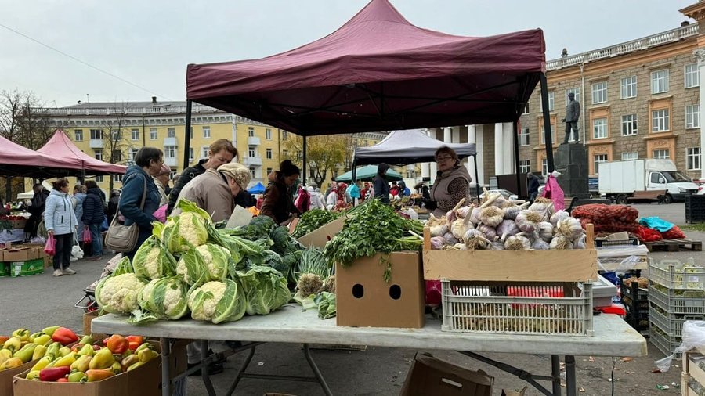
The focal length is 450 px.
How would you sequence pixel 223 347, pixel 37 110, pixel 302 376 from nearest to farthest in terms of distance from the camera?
pixel 302 376
pixel 223 347
pixel 37 110

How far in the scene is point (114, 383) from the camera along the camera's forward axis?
7.90 feet

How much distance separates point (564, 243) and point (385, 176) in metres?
7.62

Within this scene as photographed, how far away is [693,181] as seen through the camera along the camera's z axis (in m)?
26.8

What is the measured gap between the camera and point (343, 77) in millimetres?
3354

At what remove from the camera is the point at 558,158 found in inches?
637

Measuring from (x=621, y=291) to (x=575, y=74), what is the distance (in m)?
42.5

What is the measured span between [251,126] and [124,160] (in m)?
17.3

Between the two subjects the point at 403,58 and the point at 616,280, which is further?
the point at 616,280

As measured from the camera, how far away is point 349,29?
4441 millimetres

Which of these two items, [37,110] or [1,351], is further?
[37,110]

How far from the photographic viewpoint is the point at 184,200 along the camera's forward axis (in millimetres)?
2551

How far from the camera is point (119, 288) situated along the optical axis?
2369 mm

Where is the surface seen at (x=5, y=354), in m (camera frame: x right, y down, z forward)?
(-2.14, 0.96, 2.80)

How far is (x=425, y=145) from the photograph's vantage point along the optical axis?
37.9 feet

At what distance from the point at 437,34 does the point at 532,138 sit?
4596 cm

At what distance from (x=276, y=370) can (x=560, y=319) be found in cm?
273

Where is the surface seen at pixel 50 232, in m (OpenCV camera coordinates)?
(-5.53, 0.64, 8.34)

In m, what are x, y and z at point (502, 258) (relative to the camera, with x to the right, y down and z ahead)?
(0.66, 0.27, 2.00)

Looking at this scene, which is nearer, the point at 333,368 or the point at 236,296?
the point at 236,296

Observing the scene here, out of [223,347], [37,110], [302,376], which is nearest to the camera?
[302,376]

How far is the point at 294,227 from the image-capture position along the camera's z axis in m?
4.22

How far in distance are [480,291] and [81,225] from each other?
11530 mm
